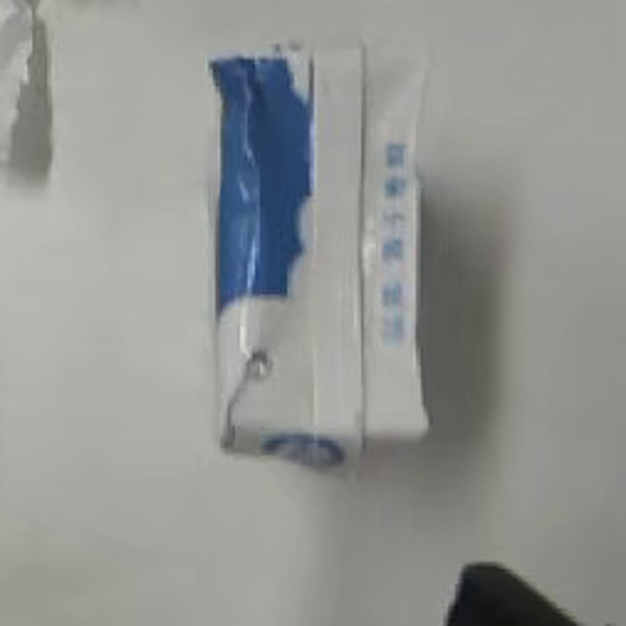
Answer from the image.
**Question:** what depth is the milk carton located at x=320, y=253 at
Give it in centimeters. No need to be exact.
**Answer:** Approximately 18 cm

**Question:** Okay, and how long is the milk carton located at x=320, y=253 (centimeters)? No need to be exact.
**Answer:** Approximately 6 cm

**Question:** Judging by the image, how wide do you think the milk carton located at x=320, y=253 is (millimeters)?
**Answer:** Approximately 29 mm

